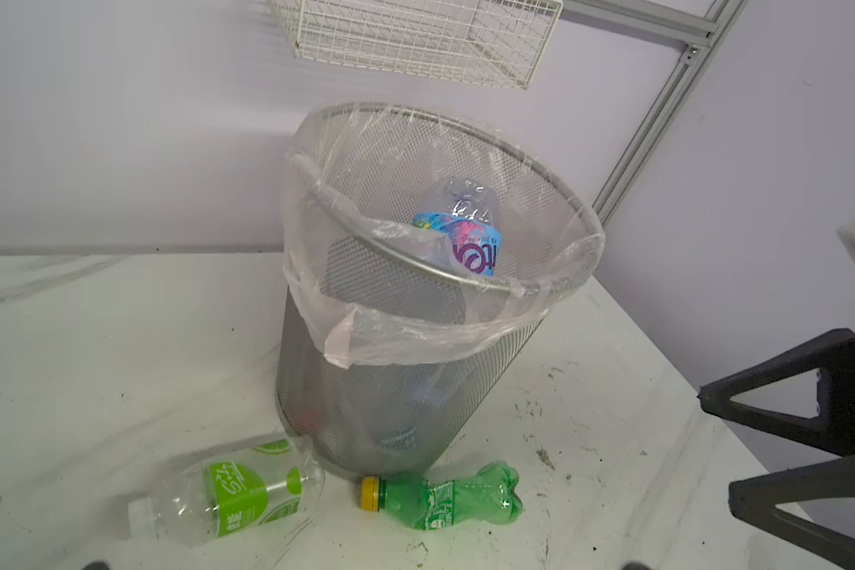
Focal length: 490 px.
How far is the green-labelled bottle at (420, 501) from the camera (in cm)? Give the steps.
Physical size ≈ 14.6 cm
Endpoints: (364, 508), (514, 491)
Size in the image = sqrt((514 - 364)^2 + (508 - 491)^2) = 151 px
Depth = focal length * physical size / size in the image = 490 * 14.6 / 151 = 47.4 cm
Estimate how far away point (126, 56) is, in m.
0.538
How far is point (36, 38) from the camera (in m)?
0.501
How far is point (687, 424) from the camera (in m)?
0.708
